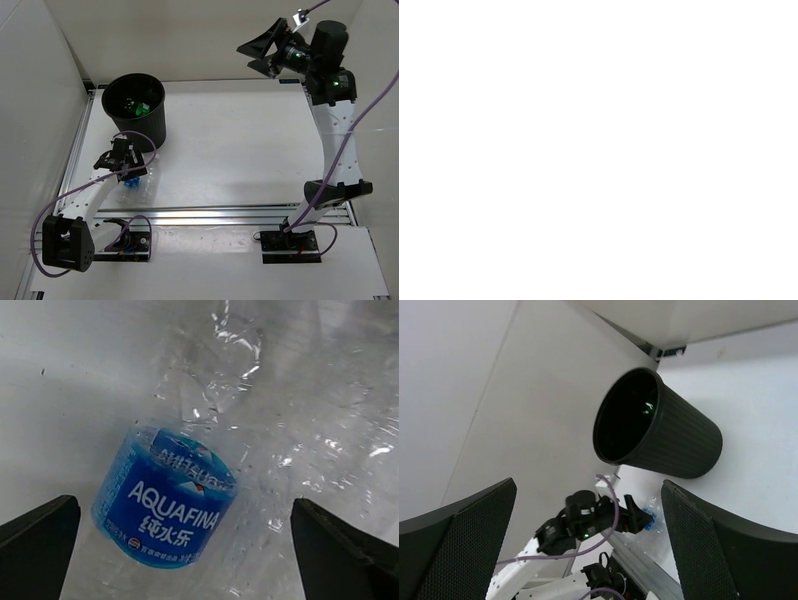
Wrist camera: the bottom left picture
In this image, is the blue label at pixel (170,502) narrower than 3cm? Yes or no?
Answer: no
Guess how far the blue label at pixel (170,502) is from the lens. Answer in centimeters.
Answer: approximately 15.2cm
